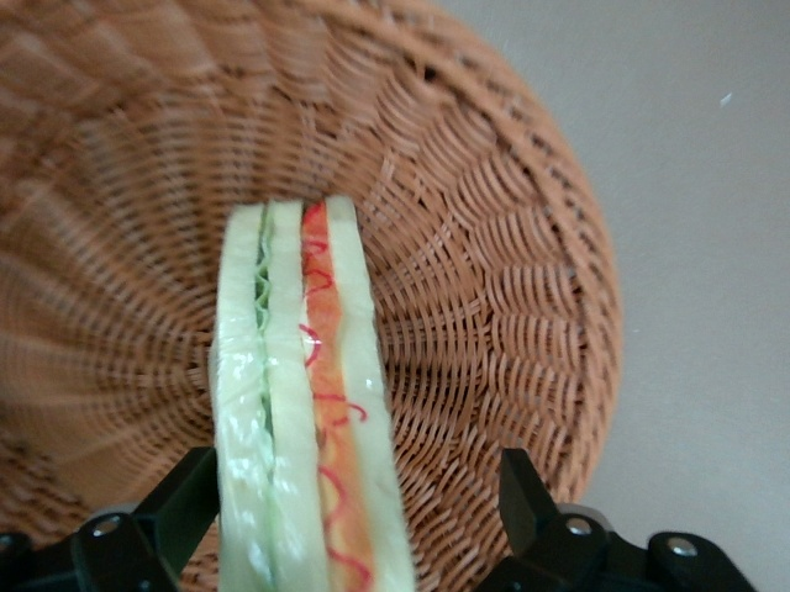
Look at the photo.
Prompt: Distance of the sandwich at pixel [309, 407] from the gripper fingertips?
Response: approximately 34 millimeters

